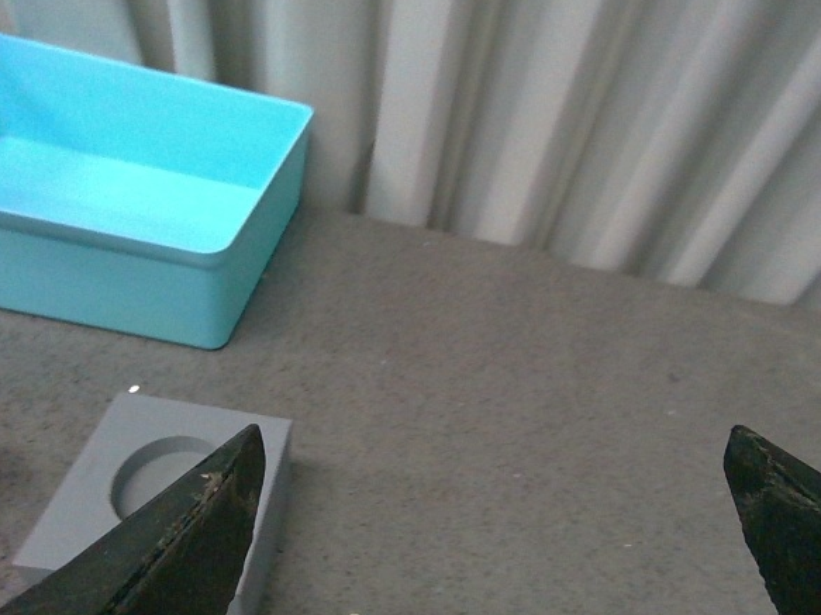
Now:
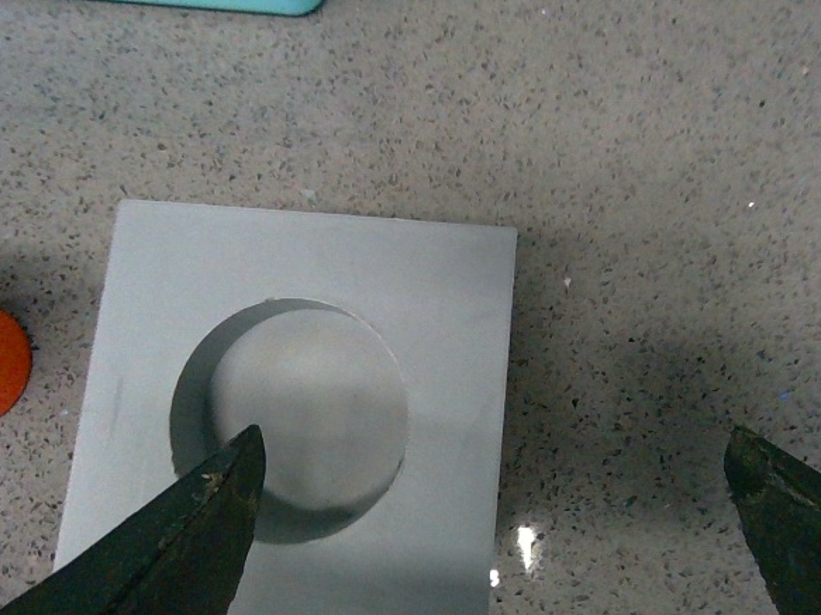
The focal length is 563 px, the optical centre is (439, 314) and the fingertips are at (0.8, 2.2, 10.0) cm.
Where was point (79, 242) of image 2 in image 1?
[33, 444]
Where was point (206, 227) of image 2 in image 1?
[154, 405]
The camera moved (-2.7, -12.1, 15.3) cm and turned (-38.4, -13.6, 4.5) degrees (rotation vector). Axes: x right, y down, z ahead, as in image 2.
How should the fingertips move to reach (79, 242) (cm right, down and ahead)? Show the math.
Match in image 1: (33, 444)
Lens distortion: small
Without the rotation = (33, 444) rotated by (38.4, 13.6, -4.5) degrees = (191, 80)
Disparity in y = 80 - 242 = -162 px
Pixels from centre = 80 - 314 = -234 px
Depth = (focal length × move down - pixels from centre × move ahead) / disparity = (563 × (-12.1) - (-234) × 15.3) / (-162) = (-6812.3 - (-3580.2)) / (-162) = -3232.1 / (-162) = 20.0 cm
Right of the camera ≈ -13.0 cm
Down from the camera ≈ -2.6 cm
Offset = (right, down, depth) - fingertips = (-13.0, -2.6, 20.0) - (0.8, 2.2, 10.0) = (-13.8, -4.8, 10.0) cm
Between the fingers? no
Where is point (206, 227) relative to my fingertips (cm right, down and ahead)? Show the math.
Match in image 1: (154, 405)
Lens distortion: small
Without the rotation = (154, 405) rotated by (38.4, 13.6, -4.5) degrees = (281, 27)
Disparity in y = 27 - 227 = -200 px
Pixels from centre = 27 - 314 = -287 px
Depth = (focal length × move down - pixels from centre × move ahead) / disparity = (563 × (-12.1) - (-287) × 15.3) / (-200) = (-6812.3 - (-4391.1)) / (-200) = -2421.2 / (-200) = 12.1 cm
Right of the camera = (x - centre x) × depth / focal length = (206 - 439) × 12.1 / 563 = -5.0 cm
Down from the camera = (y - centre y) × depth / focal length = (227 - 314) × 12.1 / 563 = -1.9 cm
Offset = (right, down, depth) - fingertips = (-5.0, -1.9, 12.1) - (0.8, 2.2, 10.0) = (-5.8, -4.1, 2.1) cm
Between the fingers? no
